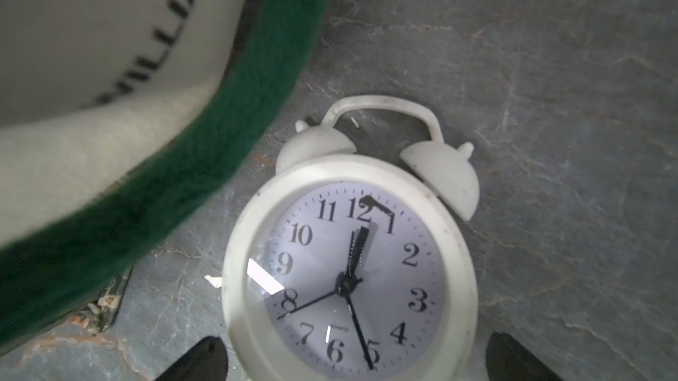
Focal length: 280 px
Compute the distance along the gripper's forward axis from the finger tips to the alarm clock at (x=351, y=295). A rough figure will do.
=> The approach-axis offset between the TCP and the alarm clock at (x=351, y=295) is 1 cm.
Which way and how far, horizontally and vertically, to line the fingers up with the thin white carrying handle at (x=368, y=102)? A rough figure will do.
=> In the plane at right angles to the fingers, the tool must move to align with the thin white carrying handle at (x=368, y=102) by 0 cm to the right and 6 cm up.
What's the approach distance from the fingertips to the thin white carrying handle at (x=368, y=102)? A rough figure will do.
=> The remaining forward travel before the fingers are even with the thin white carrying handle at (x=368, y=102) is 7 cm.
